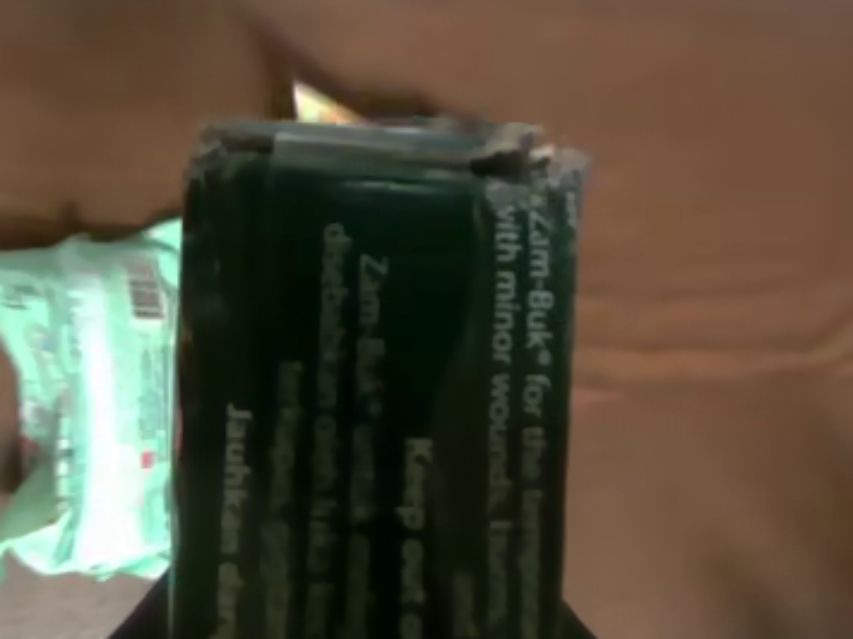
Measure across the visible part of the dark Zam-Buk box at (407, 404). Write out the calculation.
Physical span ~ 3.1 cm
Endpoints: (180, 396), (564, 410)
Span in pixels = sqrt((564 - 180)**2 + (410 - 396)**2) = 384 px
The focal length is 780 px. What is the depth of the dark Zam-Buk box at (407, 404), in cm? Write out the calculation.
Distance from the camera = focal length * physical span / span in pixels = 780 * 3.1 / 384 = 6.3 cm
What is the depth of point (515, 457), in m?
0.06
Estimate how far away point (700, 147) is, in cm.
40.6
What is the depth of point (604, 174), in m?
0.38
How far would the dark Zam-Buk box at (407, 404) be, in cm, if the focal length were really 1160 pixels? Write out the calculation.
Distance from the camera = focal length * physical span / span in pixels = 1160 * 3.1 / 384 = 9.4 cm
